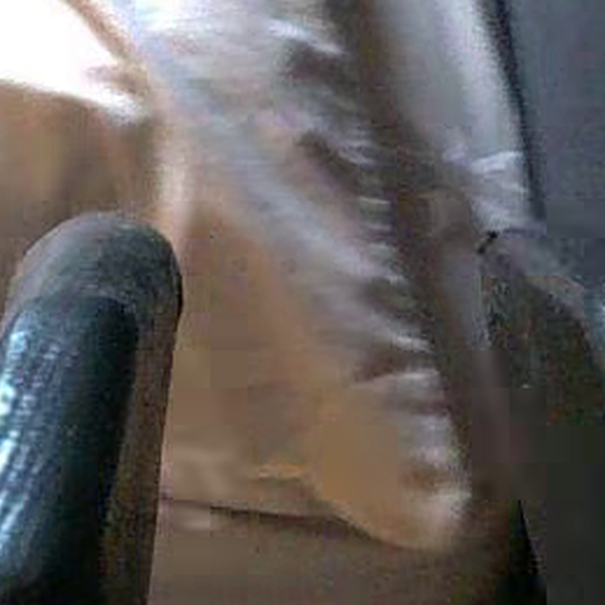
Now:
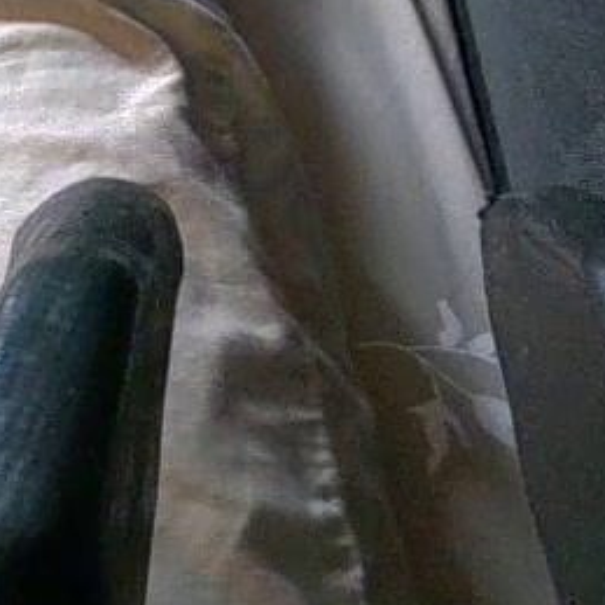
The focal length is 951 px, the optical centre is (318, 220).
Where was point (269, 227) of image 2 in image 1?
[330, 4]
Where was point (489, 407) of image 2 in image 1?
[485, 207]
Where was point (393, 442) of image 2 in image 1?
[405, 213]
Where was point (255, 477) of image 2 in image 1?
[313, 115]
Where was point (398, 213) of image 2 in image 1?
[424, 70]
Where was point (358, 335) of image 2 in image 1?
[384, 141]
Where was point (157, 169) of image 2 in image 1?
out of view
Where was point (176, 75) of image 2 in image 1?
out of view
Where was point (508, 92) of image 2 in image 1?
out of view
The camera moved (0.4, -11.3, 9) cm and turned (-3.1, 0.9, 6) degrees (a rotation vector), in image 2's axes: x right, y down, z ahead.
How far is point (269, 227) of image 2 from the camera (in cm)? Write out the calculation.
In image 1: (330, 4)
Lens distortion: small
With the camera's turn undone = (330, 4) rotated by (3.1, -0.9, -6) degrees = (289, -50)
Disparity in y = -50 - 227 = -277 px
Pixels from centre = -50 - 220 = -270 px
Depth = (focal length × move down - pixels from centre × move ahead) / disparity = (951 × (-11.3) - (-270) × 9) / (-277) = (-10746.3 - (-2430)) / (-277) = -8316.3 / (-277) = 30.0 cm
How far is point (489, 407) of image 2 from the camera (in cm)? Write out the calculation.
In image 1: (485, 207)
Lens distortion: small
With the camera's turn undone = (485, 207) rotated by (3.1, -0.9, -6) degrees = (465, 139)
Disparity in y = 139 - 407 = -268 px
Pixels from centre = 139 - 220 = -81 px
Depth = (focal length × move down - pixels from centre × move ahead) / disparity = (951 × (-11.3) - (-81) × 9) / (-268) = (-10746.3 - (-729)) / (-268) = -10017.3 / (-268) = 37.4 cm
